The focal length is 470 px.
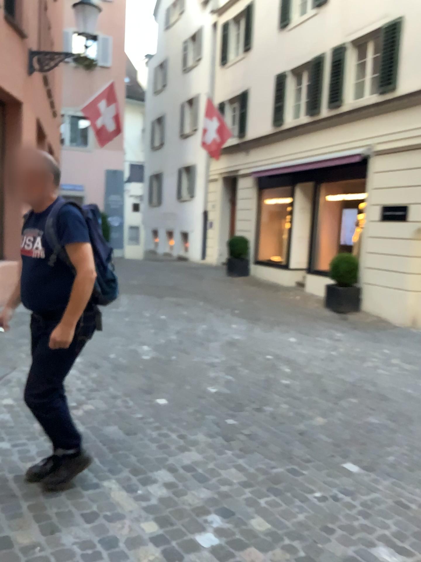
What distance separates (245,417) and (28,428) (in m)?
1.62

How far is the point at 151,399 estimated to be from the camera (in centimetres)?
385

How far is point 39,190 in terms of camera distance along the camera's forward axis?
2.22 meters

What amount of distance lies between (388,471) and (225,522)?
4.60 ft

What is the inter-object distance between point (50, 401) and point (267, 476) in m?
1.36

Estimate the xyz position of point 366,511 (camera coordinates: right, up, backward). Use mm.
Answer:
(848, -1281, -2572)

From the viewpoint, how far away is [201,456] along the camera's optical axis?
2938 millimetres

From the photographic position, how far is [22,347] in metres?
4.78

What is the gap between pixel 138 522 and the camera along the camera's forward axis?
7.12 ft

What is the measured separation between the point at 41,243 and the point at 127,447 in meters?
1.43

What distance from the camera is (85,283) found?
2148 mm

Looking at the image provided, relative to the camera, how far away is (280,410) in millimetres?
4023

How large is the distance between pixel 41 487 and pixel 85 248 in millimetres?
1196

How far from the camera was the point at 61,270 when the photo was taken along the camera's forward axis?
217 centimetres

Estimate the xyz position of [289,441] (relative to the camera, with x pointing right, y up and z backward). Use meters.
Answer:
(0.57, -1.19, -3.39)

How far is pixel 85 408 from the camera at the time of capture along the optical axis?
3.46 metres

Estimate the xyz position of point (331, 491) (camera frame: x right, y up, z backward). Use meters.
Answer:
(0.70, -1.25, -2.74)
